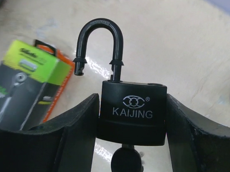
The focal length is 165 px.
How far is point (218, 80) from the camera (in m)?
0.35
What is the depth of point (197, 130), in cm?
6.8
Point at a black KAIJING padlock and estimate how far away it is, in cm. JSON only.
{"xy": [133, 112], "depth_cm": 12.5}
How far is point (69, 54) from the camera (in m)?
0.37
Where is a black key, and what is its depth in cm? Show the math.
Pixel: (126, 162)
Edge pixels: (111, 159), (141, 159)
Span in pixels = 141 - 111 = 30 px
Real span ≈ 2.2 cm
Depth = focal length * real span / span in pixels = 165 * 2.2 / 30 = 12.1 cm
